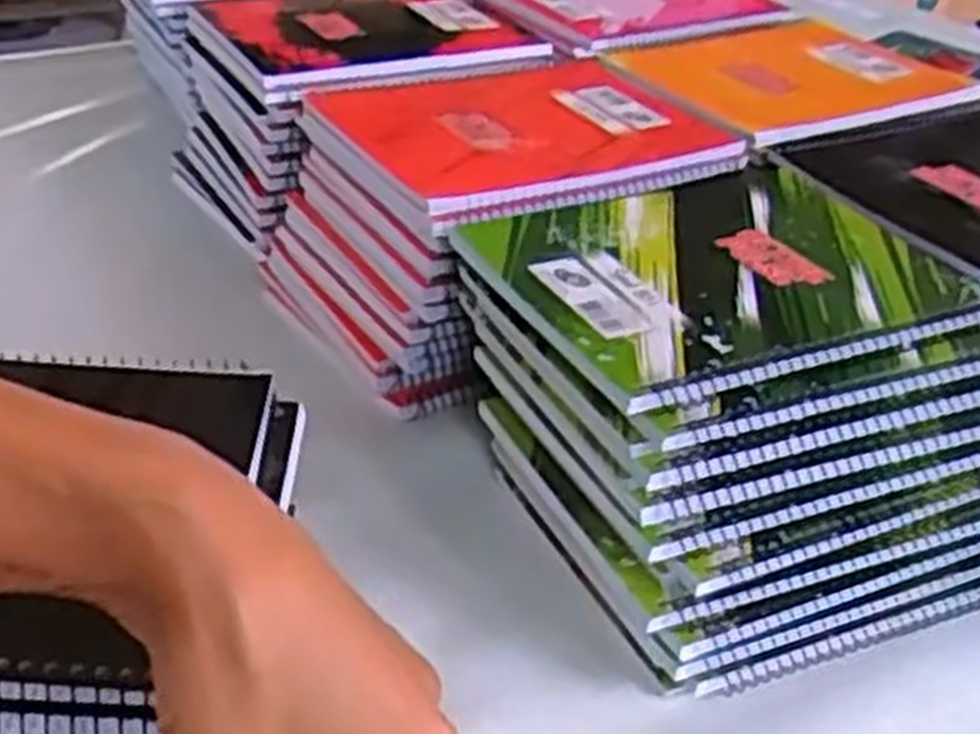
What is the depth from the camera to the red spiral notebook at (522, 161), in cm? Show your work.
Edge pixels: (346, 172), (728, 128)
Real span across the line of sight ≈ 21.3 cm
Span in pixels = √((728 − 346)² + (172 − 128)²) = 385 px
Focal length ≈ 1190 px
Depth = focal length × real span / span in pixels = 1190 × 21.3 / 385 = 65.8 cm
